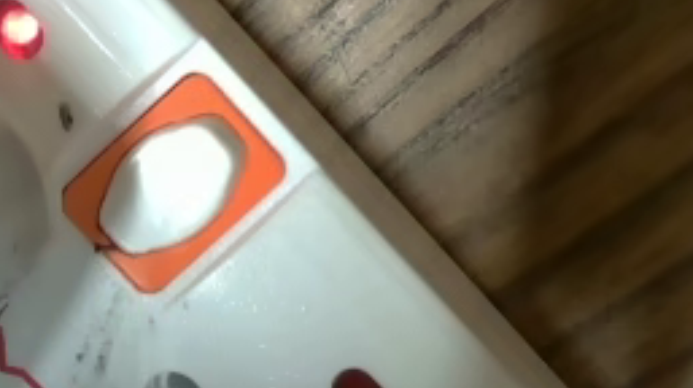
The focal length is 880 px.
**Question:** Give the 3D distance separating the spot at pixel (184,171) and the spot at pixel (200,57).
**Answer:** Between the spot at pixel (184,171) and the spot at pixel (200,57), the distance is 1.3cm.

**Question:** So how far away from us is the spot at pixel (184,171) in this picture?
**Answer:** The spot at pixel (184,171) appears at a camera distance of 9.7cm.

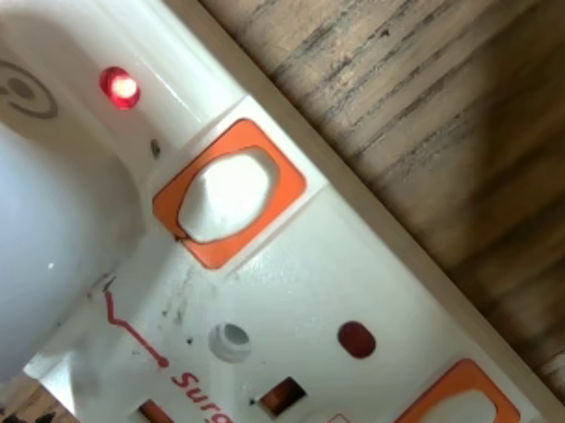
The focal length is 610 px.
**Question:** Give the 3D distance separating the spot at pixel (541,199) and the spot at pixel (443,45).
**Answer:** Between the spot at pixel (541,199) and the spot at pixel (443,45), the distance is 3.4cm.

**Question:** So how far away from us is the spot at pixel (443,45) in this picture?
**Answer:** The spot at pixel (443,45) appears at a camera distance of 10.7cm.

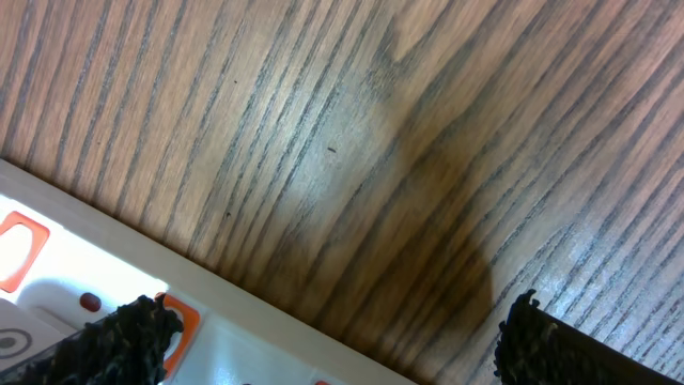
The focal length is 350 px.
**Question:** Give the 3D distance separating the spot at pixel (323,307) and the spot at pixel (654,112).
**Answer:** Between the spot at pixel (323,307) and the spot at pixel (654,112), the distance is 11.2cm.

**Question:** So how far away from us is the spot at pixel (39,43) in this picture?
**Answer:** The spot at pixel (39,43) appears at a camera distance of 12.0cm.

